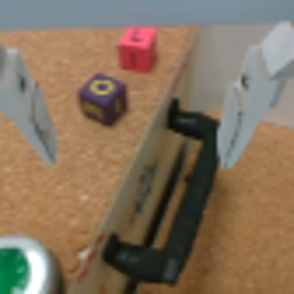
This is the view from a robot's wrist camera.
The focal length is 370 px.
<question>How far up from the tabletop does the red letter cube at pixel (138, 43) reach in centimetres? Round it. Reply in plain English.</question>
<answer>It stands 4 cm high.</answer>
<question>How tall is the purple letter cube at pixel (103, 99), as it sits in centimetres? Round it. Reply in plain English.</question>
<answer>It's 4 cm tall.</answer>
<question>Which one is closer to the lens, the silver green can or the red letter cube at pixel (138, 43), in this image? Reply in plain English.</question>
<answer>The closer one is the silver green can.</answer>
